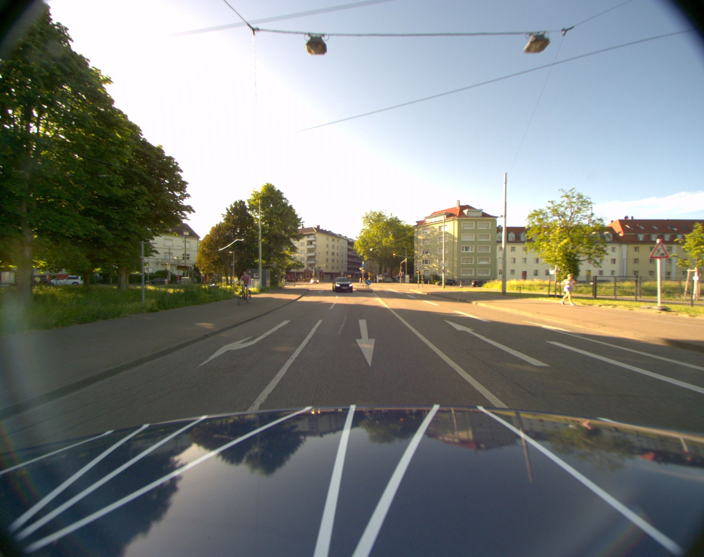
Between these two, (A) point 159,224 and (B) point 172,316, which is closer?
(B) point 172,316

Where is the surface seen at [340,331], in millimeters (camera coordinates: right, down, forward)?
(-414, 1623, 7962)

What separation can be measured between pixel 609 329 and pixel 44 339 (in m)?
17.0

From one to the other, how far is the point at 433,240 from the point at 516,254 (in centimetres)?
2025

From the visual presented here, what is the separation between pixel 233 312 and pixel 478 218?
63.6 metres

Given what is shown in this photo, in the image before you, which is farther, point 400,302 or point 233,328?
point 400,302

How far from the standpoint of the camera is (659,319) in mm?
10020

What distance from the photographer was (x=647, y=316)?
1047 centimetres

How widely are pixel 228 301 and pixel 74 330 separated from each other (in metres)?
9.07

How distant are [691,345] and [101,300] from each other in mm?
25233

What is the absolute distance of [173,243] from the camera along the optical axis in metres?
67.1

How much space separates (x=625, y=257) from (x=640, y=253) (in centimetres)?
353

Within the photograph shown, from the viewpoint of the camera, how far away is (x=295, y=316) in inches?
446

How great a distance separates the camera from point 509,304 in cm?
1619

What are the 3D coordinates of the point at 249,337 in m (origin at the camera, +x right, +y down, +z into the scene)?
(-3.11, 1.69, 7.39)

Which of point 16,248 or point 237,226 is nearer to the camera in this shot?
point 16,248

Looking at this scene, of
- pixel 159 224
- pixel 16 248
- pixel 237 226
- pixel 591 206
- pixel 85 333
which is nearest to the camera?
pixel 85 333

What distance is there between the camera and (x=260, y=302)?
1580 centimetres

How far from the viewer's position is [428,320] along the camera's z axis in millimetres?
10666

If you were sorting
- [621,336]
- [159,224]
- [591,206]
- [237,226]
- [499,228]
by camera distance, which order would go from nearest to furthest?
1. [621,336]
2. [159,224]
3. [237,226]
4. [591,206]
5. [499,228]

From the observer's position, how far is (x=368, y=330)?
340 inches

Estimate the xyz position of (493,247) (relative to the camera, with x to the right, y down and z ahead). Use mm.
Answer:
(34734, -8356, 61294)

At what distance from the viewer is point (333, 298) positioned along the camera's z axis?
2022cm
